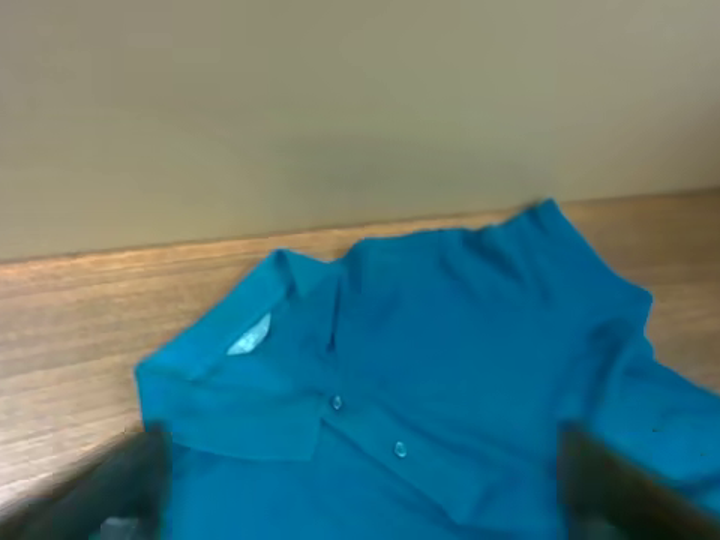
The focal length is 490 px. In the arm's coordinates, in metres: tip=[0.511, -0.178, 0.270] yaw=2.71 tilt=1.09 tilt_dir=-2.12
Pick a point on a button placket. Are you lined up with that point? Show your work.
Button placket: pixel (365, 428)
Spot straight below the gripper: below the image
Gap right in the image ≈ 0.064 m
Gap up in the image ≈ 0.095 m
Image right, in the arm's axes = (cos(yaw), sin(yaw)) = (cos(2.71), sin(2.71)) = (-0.908, 0.418)
Image up, in the arm's axes = (-sin(yaw), cos(yaw)) = (-0.418, -0.908)
Move = gap right * image right + gap up * image up = 0.064 * (-0.908, 0.418) + 0.095 * (-0.418, -0.908) = (-0.098, -0.060) m
Goal = tip + move = (0.511, -0.178) + (-0.098, -0.060) = (0.413, -0.238) m
Distance to move = sqrt((-0.098)^2 + (-0.060)^2) = 0.115 m
Lined up (within 0.02 m)? 0.115 >= 0.02, so no
